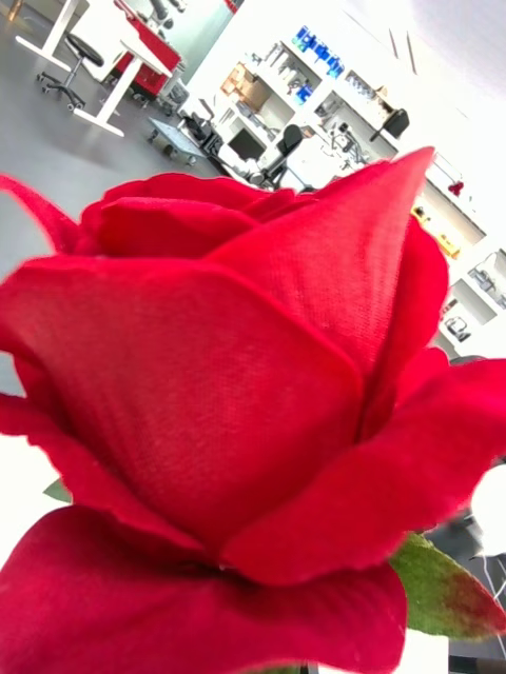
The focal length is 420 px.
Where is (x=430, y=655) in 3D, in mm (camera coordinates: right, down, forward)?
(323, 574, 735)

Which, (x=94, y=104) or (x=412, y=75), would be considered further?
(x=412, y=75)

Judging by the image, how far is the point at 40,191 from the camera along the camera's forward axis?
2.40 metres

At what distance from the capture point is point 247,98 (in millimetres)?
5856

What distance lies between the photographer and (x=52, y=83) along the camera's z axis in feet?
11.81

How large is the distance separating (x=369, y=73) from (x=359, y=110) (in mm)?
441

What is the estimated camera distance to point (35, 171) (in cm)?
250.0

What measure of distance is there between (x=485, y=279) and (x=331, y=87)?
3.17m

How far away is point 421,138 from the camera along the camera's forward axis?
5011 mm

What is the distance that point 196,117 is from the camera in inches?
72.23

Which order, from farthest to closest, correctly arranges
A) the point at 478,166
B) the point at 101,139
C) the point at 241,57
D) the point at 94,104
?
the point at 241,57 → the point at 478,166 → the point at 94,104 → the point at 101,139

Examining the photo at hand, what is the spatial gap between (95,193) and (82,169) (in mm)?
288

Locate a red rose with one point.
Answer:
(232, 401)

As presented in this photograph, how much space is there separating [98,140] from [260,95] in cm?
309.2

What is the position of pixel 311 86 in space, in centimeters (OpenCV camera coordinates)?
(81.4, -336.5, 549.3)

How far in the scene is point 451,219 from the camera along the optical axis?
4.96m

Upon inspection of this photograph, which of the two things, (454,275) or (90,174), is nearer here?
(90,174)

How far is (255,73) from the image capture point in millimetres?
5746
